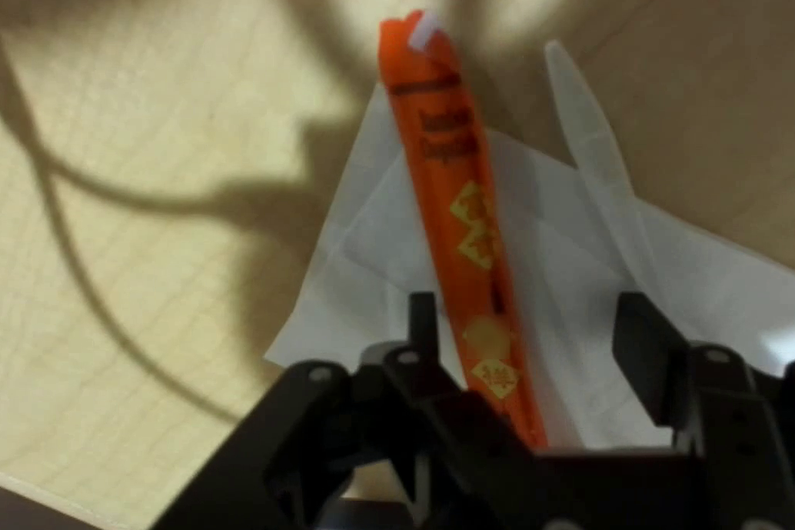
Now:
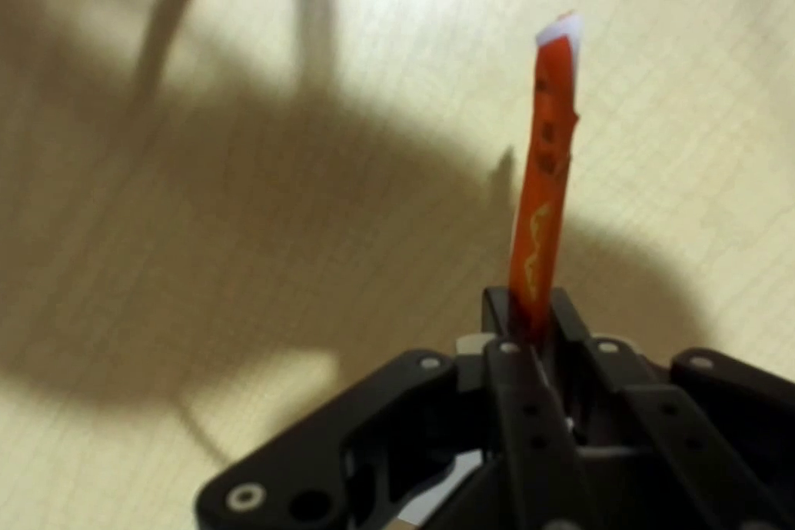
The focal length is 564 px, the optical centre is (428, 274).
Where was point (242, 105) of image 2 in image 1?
out of view
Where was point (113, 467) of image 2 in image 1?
out of view
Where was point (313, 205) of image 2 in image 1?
out of view
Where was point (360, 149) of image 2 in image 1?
out of view
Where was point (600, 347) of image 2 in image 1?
on the gripper
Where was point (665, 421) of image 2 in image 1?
on the gripper
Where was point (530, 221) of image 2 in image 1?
moved
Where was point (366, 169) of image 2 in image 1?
out of view
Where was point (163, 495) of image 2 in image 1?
out of view
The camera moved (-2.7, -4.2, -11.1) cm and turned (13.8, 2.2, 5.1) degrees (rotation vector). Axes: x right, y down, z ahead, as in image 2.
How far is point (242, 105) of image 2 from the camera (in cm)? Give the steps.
Match in image 1: out of view, so can't triangulate
Estimated depth ≈ 23.0 cm
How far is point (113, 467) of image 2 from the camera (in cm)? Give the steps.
Match in image 1: out of view, so can't triangulate
Estimated depth ≈ 28.1 cm
